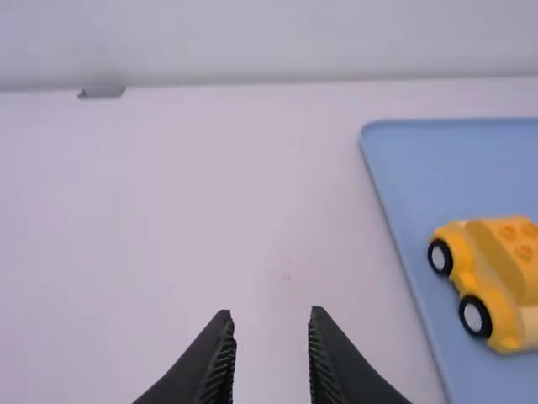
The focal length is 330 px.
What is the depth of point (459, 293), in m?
0.25
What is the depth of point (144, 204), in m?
0.33
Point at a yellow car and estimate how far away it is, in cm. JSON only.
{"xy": [492, 282], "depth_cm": 21.3}
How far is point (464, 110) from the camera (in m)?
0.44
